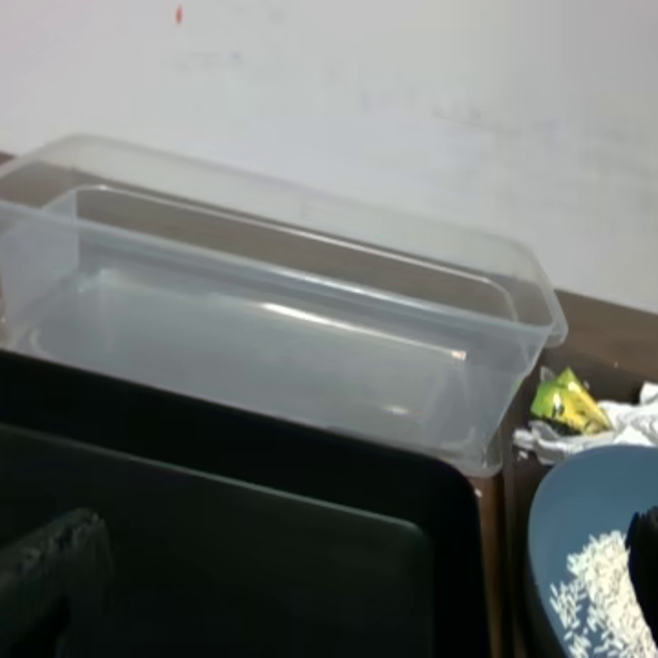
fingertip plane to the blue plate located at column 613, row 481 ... 19.0cm
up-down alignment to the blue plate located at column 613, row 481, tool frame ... Down by 15.0cm
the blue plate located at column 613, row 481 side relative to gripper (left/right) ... Right
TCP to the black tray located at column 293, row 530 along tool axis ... 14.7cm
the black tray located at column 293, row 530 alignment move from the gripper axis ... Left by 3.6cm, down by 14.3cm
